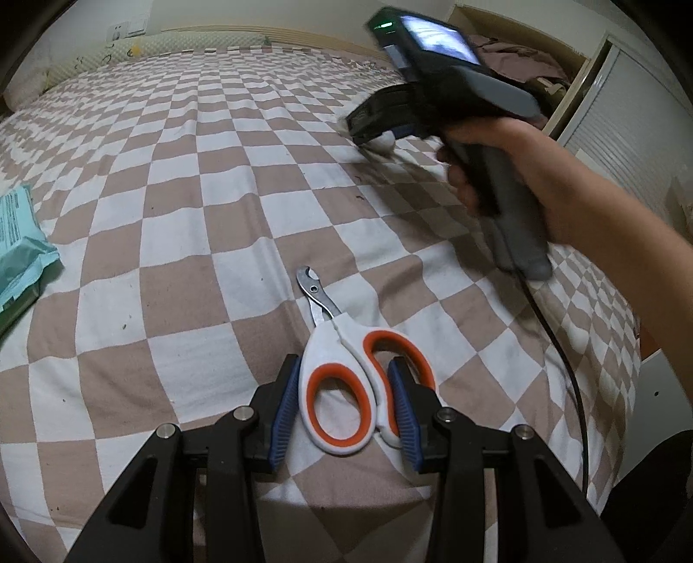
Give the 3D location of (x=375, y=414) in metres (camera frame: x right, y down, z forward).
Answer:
(0.013, 0.049, 0.104)

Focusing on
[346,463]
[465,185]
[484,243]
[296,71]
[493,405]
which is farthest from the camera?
[296,71]

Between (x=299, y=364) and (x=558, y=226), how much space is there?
170mm

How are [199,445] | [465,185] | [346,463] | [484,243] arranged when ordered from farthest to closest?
[484,243] > [465,185] > [346,463] > [199,445]

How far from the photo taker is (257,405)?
86mm

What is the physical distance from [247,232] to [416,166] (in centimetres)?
23.2

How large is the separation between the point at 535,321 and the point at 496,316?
5.7cm

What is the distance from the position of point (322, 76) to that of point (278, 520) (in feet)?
2.450

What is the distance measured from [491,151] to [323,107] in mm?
326

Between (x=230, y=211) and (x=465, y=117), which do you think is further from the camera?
(x=230, y=211)

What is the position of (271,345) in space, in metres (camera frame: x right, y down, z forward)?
(-0.033, 0.022, 0.119)

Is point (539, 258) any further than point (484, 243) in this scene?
No

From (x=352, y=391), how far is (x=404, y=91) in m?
0.191

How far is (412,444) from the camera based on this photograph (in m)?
0.075

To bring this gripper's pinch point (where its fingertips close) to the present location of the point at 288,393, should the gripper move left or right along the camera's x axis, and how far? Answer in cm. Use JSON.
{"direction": "left", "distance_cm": 2.1}

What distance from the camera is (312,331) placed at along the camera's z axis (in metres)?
0.122

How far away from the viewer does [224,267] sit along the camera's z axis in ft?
0.440

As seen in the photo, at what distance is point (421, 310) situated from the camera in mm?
158

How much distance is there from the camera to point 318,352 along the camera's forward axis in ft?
0.383

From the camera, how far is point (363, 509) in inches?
3.34

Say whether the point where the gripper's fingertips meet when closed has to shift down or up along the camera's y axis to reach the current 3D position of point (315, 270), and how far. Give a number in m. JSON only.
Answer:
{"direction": "up", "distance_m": 0.050}

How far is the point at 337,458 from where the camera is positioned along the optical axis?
0.097 m

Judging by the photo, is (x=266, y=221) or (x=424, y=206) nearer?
(x=266, y=221)

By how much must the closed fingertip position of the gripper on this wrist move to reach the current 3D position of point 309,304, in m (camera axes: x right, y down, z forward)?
(-0.017, -0.031, 0.006)

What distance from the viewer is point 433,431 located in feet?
0.245

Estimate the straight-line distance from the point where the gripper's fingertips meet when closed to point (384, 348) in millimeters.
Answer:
23

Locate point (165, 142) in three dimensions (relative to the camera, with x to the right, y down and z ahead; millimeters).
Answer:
(-177, -153, 186)
